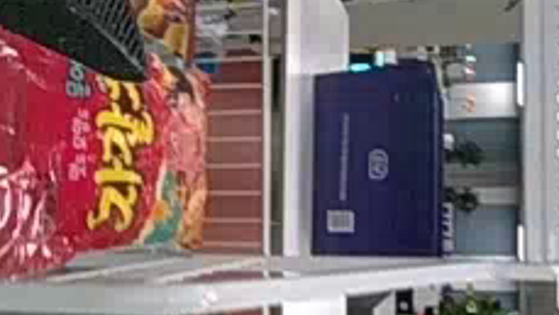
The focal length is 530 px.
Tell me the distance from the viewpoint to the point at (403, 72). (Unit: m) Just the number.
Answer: 1.348
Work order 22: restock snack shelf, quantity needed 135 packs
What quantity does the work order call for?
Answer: 135 packs
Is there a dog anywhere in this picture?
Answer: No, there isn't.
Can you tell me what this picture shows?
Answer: It's a sideways view of shiny snack-style packaging with yellow Korean lettering beside white rack bars, with a dark blue box-like object and some plants in the background.
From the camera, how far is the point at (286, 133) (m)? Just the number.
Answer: 1.274
